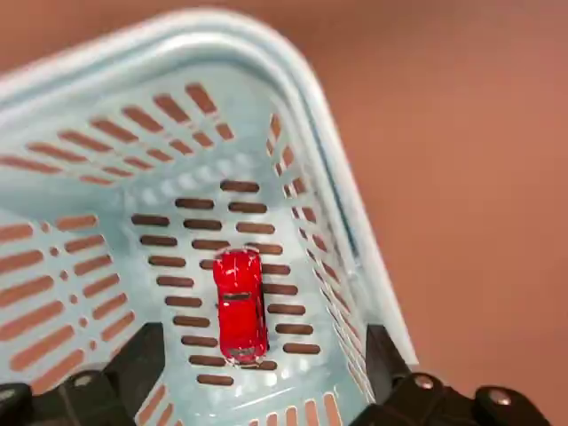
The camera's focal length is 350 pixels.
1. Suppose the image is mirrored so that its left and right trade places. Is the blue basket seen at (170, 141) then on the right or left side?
right
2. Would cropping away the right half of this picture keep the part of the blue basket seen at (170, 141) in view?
yes
